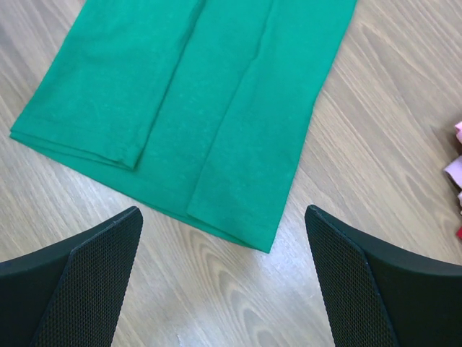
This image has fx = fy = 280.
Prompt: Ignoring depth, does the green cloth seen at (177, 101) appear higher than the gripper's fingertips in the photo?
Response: Yes.

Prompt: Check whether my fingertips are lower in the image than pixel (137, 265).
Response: No.

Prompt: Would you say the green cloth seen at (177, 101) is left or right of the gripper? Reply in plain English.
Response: I'm going with left.

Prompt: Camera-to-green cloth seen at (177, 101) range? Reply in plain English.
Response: Its depth is about 286 millimetres.

